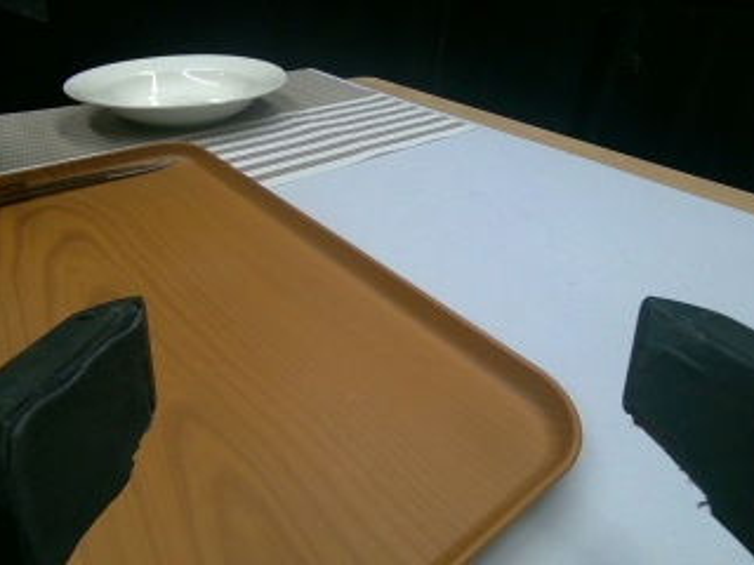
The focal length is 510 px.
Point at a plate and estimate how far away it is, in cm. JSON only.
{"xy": [177, 83], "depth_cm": 56.0}
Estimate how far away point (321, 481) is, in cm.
17.9
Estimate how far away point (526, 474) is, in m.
0.182
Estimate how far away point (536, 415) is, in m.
0.203
